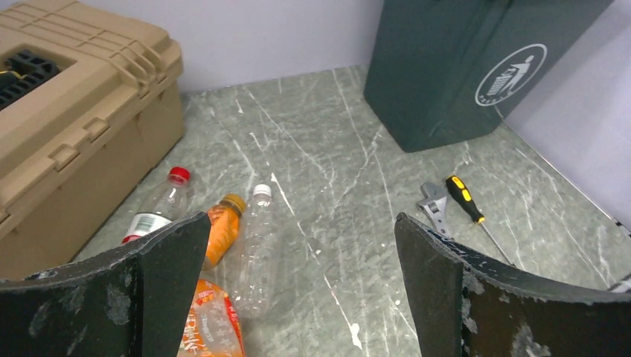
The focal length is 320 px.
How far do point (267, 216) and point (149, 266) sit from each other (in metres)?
0.410

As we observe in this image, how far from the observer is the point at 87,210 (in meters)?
0.438

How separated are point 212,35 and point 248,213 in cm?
38.4

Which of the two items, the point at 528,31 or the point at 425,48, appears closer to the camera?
the point at 528,31

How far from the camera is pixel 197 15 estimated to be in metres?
0.600

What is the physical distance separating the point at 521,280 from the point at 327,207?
0.498m

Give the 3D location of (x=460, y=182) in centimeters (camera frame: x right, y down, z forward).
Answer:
(27.7, 0.4, 61.0)

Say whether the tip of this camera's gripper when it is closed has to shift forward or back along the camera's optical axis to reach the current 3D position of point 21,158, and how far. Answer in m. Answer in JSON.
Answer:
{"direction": "forward", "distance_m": 0.173}

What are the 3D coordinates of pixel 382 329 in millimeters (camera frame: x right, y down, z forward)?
(96, 213, 456)

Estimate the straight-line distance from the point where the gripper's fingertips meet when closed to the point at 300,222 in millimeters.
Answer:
400

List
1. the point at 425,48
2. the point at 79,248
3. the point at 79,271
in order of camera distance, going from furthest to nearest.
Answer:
the point at 425,48 → the point at 79,248 → the point at 79,271

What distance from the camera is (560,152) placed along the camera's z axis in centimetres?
74.8

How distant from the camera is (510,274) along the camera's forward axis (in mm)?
79

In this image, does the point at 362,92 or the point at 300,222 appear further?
the point at 362,92

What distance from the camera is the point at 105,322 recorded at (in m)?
0.075

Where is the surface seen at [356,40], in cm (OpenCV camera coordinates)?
(10.4, -35.1, 80.3)

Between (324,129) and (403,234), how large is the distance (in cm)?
57.6

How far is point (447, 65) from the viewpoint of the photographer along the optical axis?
50.2 cm

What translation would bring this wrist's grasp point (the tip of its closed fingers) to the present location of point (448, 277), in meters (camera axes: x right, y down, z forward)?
(0.044, 0.010, -0.059)

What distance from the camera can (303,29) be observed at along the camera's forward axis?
71.6cm

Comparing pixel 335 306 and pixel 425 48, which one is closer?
pixel 335 306

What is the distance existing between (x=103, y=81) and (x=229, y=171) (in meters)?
0.249

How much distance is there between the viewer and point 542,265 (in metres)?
0.556

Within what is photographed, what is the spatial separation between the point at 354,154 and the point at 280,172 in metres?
0.161

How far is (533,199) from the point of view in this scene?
2.135 feet

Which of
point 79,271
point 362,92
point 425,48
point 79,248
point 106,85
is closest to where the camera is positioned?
point 79,271

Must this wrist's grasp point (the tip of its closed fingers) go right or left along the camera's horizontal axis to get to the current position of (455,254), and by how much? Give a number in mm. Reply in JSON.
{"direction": "right", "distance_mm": 47}
